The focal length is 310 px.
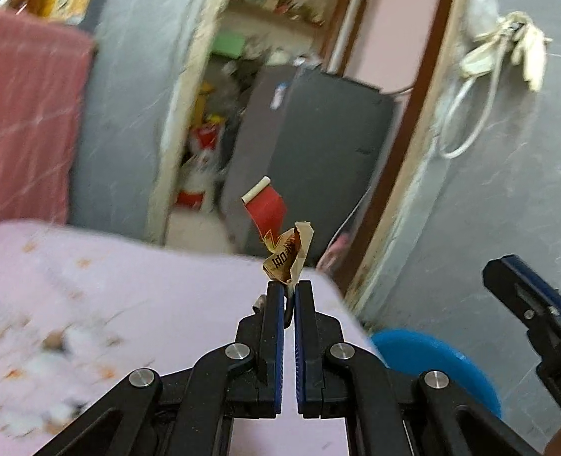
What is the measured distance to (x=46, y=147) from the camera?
391 millimetres

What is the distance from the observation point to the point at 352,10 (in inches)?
62.92

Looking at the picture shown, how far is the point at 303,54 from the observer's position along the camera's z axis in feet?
5.974

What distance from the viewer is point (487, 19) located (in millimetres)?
592

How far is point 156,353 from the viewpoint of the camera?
0.208 m

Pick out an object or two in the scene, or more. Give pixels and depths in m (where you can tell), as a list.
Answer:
- pink cloth-covered table (108,285): 0.257 m
- blue bin (432,367)

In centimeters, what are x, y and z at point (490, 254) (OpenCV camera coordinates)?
(58.6, 8.2, 71.2)

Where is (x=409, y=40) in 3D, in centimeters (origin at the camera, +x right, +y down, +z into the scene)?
(60.5, -87.0, 115.0)

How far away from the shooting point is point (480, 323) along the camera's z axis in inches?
27.59

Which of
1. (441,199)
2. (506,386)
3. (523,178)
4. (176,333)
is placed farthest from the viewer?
(441,199)

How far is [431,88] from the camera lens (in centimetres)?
81.1

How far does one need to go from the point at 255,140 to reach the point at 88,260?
42.30 inches

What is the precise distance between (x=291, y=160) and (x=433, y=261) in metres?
0.631

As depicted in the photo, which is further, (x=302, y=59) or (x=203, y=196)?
(x=302, y=59)

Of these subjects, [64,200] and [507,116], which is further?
[507,116]

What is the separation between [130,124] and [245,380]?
682 mm

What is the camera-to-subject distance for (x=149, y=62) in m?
0.553

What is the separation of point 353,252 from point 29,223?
1.015 meters
